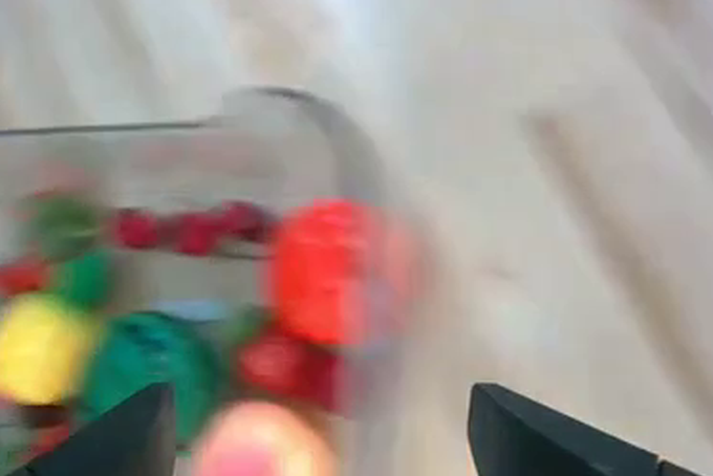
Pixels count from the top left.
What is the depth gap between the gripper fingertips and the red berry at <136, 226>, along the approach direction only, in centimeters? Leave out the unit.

19.7

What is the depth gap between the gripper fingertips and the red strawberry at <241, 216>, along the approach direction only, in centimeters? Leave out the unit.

17.6

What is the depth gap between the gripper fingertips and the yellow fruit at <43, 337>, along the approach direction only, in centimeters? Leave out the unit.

15.8

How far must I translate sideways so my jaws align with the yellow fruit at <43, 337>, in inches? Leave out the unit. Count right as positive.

-4.6

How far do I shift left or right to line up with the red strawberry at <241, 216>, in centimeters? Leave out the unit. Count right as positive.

-2.8

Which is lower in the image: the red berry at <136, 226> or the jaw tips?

the jaw tips

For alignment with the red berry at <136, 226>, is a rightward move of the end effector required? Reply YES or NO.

NO

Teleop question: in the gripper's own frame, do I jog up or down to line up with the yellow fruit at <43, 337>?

down

